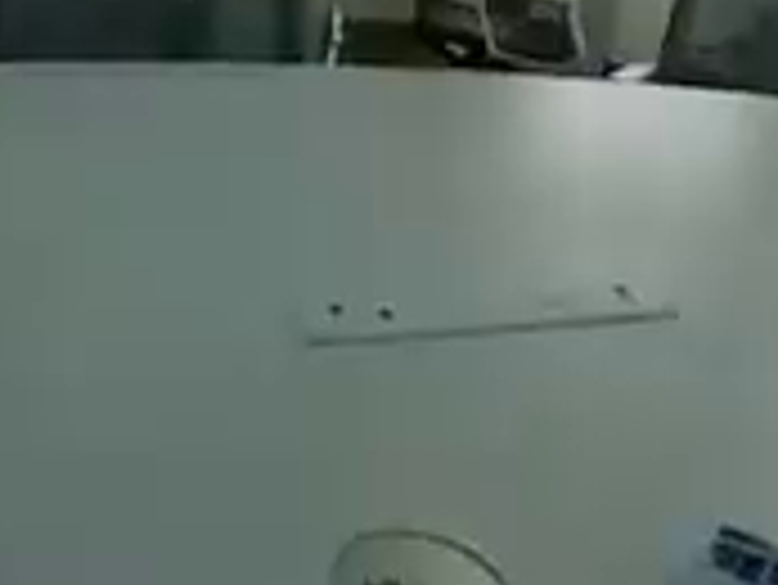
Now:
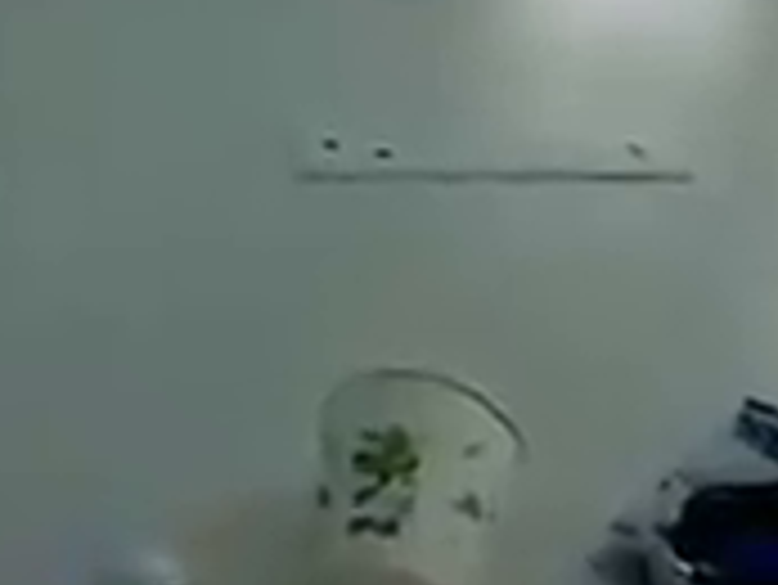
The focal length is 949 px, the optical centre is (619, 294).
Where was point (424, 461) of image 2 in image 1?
out of view
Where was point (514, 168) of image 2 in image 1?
[508, 319]
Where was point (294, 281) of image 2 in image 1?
[307, 442]
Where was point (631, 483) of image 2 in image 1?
out of view
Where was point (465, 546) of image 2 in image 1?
out of view
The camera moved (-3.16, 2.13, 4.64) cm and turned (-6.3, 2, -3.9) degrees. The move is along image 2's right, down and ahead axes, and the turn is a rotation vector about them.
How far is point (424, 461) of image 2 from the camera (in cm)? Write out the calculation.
Same point in image 1: out of view, so can't triangulate
Depth by eye: about 29.6 cm
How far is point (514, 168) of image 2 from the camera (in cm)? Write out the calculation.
Same point in image 1: (508, 319)
Lens distortion: small
Corrected for the turn = (508, 319) rotated by (6.3, -2, 3.9) degrees = (476, 206)
Parallax in x = 476 - 514 = -38 px
Pixels from centre = 476 - 619 = -143 px
Depth = (focal length * move right - pixels from centre * move ahead) / parallax = (949 * (-3.16) - (-143) * 4.64) / (-38) = (-2998.84 - (-663.52)) / (-38) = -2335.32 / (-38) = 61.5 cm
